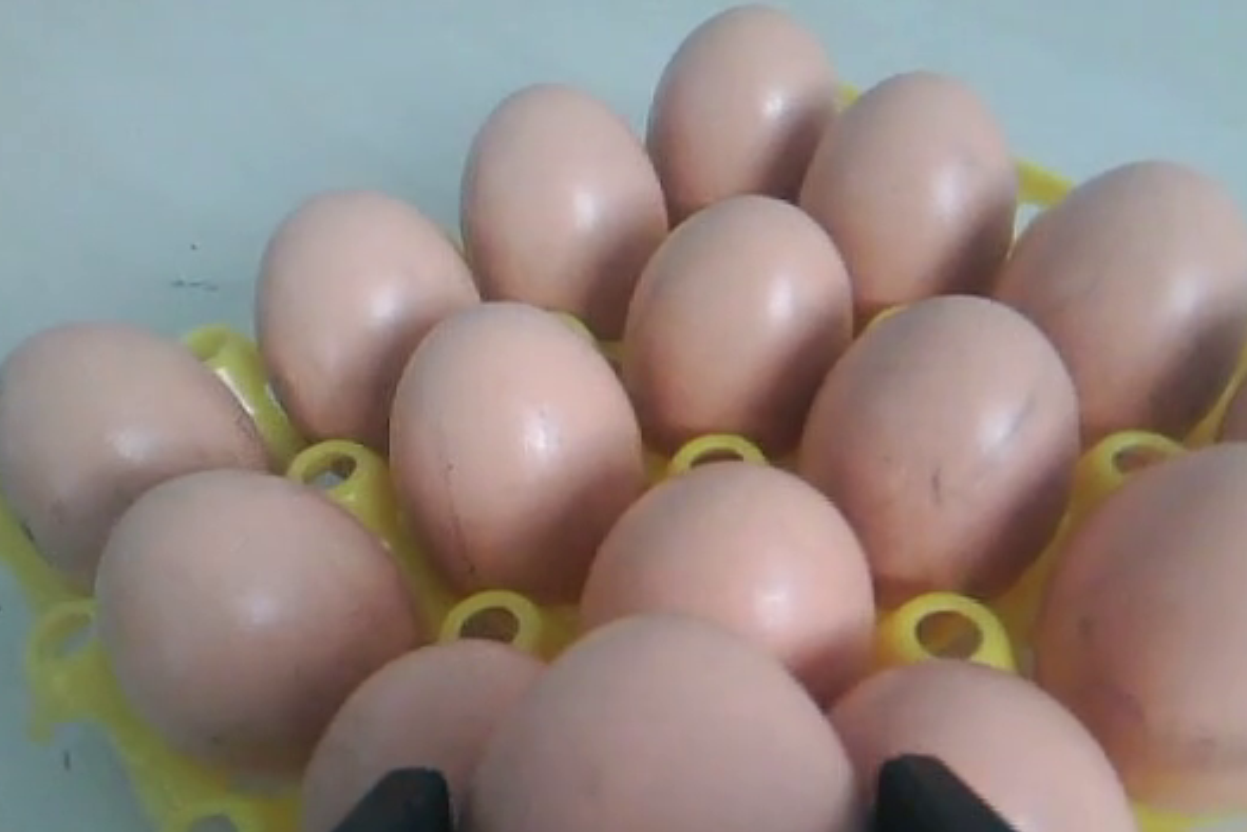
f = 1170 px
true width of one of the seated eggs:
4.1 cm
